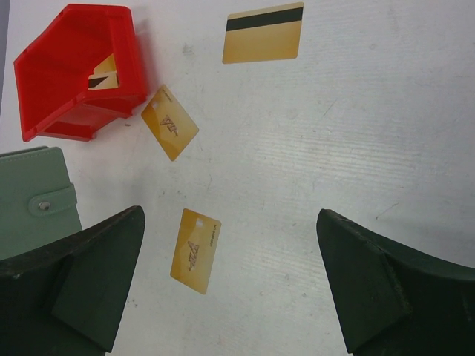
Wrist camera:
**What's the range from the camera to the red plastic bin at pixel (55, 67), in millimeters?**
413 mm

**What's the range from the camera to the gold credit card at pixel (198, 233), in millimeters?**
327 mm

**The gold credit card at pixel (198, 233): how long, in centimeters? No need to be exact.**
8 cm

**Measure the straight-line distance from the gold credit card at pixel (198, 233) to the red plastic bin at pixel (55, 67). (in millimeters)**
321 mm

